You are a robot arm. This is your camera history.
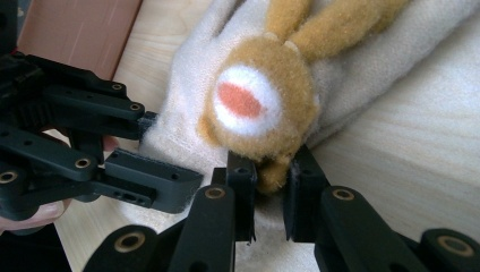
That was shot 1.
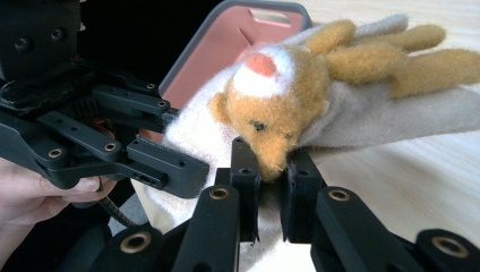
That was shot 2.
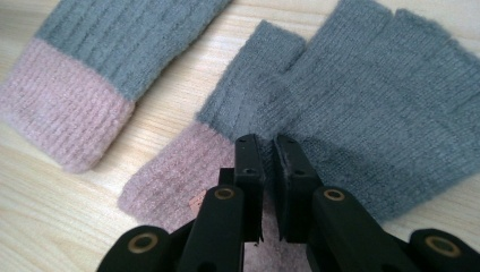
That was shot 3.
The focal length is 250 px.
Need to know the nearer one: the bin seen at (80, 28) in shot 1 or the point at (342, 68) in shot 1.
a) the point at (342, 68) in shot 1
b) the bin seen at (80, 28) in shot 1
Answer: a) the point at (342, 68) in shot 1
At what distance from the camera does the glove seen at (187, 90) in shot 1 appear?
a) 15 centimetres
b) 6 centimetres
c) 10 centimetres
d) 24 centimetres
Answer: c) 10 centimetres
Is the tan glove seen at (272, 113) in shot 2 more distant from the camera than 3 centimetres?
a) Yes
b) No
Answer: a) Yes
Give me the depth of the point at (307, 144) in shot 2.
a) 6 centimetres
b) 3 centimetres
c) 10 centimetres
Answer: c) 10 centimetres
